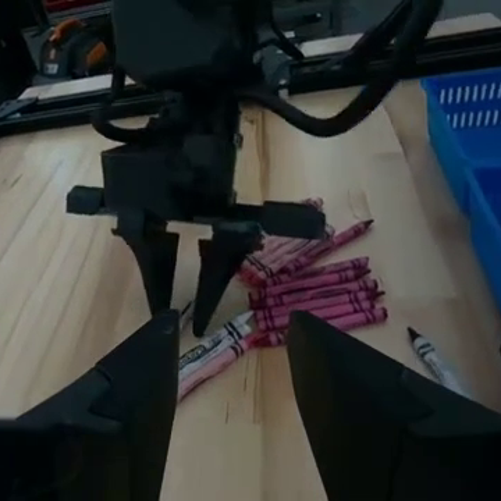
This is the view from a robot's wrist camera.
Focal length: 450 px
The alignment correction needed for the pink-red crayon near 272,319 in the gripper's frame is 0.041 metres right and 0.093 metres down.
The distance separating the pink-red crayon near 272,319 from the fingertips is 0.207 metres.
